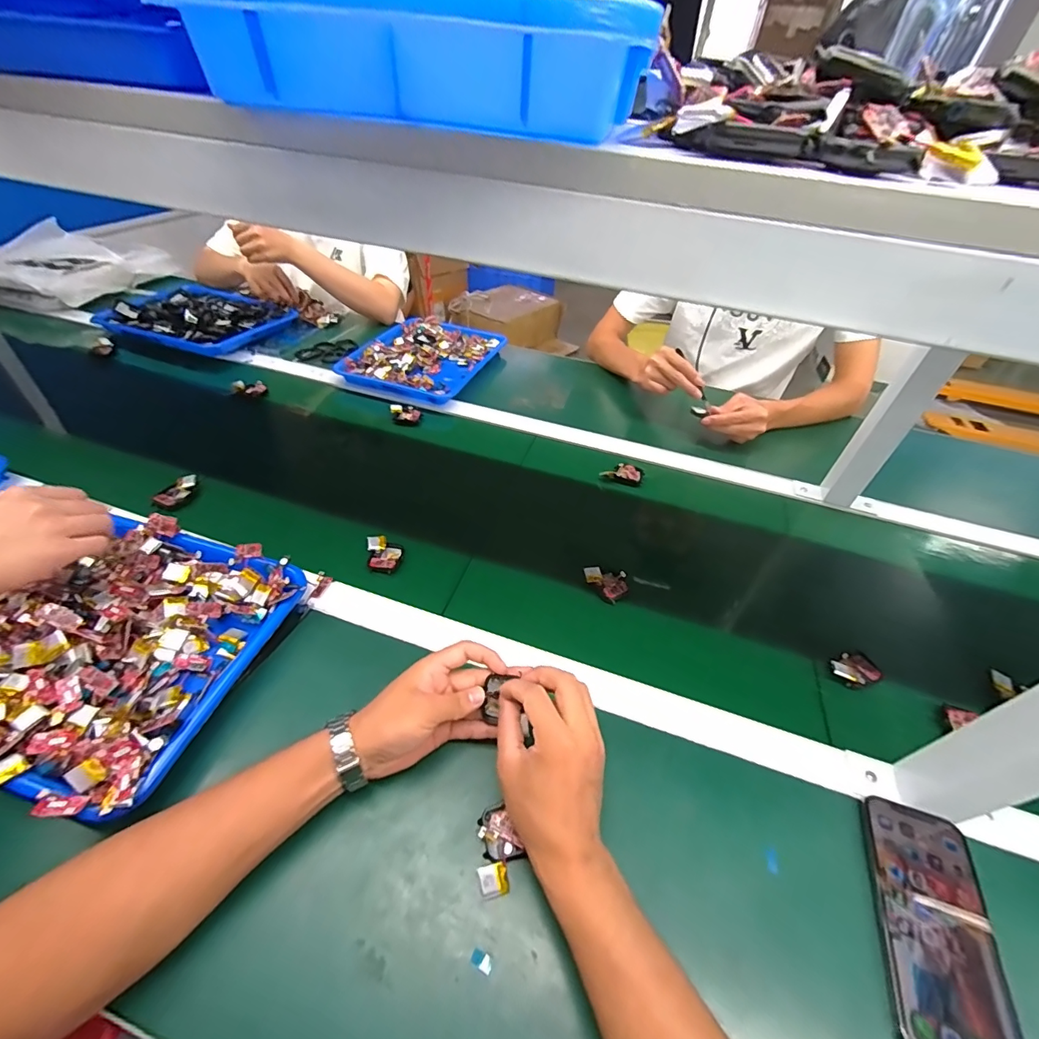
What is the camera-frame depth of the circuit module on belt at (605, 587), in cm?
55.9
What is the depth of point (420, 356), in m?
0.94
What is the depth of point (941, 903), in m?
0.34
